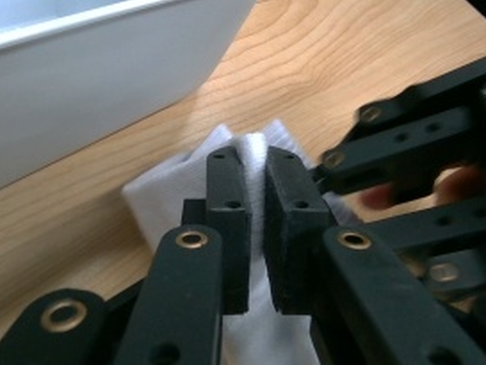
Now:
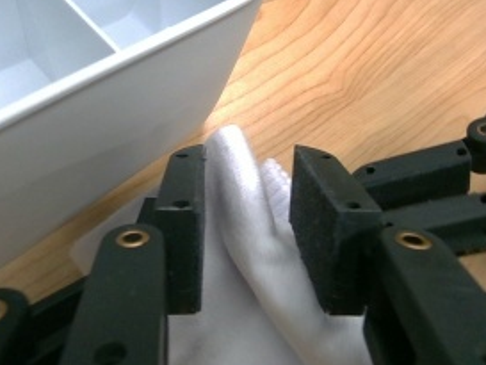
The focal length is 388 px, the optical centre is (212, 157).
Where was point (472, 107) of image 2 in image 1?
hidden
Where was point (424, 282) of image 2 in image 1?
on the gripper
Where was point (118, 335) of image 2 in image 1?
on the gripper
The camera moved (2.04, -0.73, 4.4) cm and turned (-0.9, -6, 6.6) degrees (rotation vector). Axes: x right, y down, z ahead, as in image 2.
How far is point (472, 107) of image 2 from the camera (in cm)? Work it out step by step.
Same point in image 1: hidden, so can't triangulate
Depth ≈ 28.9 cm
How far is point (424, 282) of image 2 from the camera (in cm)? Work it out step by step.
Same point in image 1: it moves with the camera, so can't triangulate
Depth ≈ 6.1 cm
